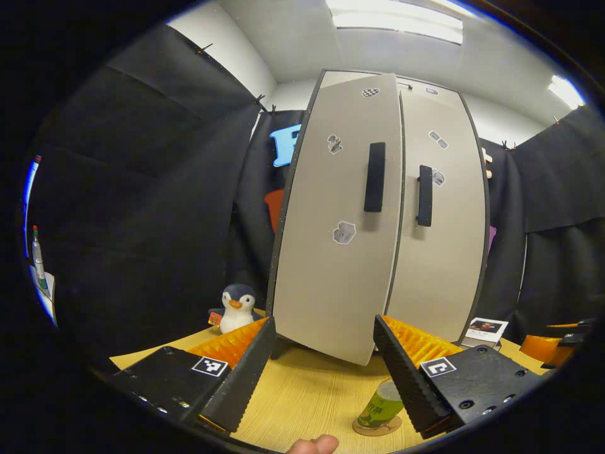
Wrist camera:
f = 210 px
The real-world distance between the spot at (317, 141) and the spot at (393, 337) is approximately 48.8 centimetres.
The real-world distance between the spot at (276, 213) and the spot at (237, 200) is approximately 31.7 centimetres.
The real-world distance between the spot at (246, 175) and the spot at (219, 202) is approximately 24.3 centimetres.
The camera depth at the spot at (183, 272) is 84.1 centimetres.
From where the picture was taken, the spot at (276, 213) is about 98.6 centimetres away.
